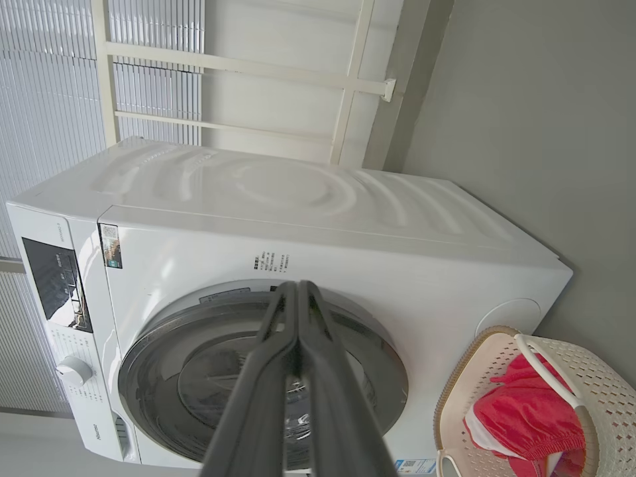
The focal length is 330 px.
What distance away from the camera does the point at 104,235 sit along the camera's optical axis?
15.69 inches

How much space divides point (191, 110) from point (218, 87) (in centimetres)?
14.4

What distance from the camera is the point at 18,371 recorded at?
1.777 meters

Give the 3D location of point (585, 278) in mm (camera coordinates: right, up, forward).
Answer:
(408, -62, 525)

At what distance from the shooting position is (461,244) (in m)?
0.520

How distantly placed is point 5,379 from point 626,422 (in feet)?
9.302

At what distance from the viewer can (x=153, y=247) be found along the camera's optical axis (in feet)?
1.357

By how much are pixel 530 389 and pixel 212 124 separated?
133.4cm

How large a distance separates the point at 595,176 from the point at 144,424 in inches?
33.27

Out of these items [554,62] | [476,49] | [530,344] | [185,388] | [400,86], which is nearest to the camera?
[530,344]

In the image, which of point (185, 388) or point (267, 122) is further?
point (267, 122)

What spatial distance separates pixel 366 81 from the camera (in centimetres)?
125.3

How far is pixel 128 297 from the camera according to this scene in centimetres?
44.5

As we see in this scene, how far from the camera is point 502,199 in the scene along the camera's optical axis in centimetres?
73.0

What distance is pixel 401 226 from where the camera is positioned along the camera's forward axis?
53.7cm

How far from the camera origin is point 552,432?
0.439 meters

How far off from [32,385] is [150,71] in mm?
2087

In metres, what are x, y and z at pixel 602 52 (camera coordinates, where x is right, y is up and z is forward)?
(0.446, 0.292, 0.555)

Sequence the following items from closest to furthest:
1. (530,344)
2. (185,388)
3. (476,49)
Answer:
(530,344)
(185,388)
(476,49)

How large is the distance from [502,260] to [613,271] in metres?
0.153

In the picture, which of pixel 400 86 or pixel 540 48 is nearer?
pixel 540 48

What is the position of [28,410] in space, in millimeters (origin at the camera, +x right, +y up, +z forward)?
(-1983, -1174, 1918)

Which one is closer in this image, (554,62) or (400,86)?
(554,62)
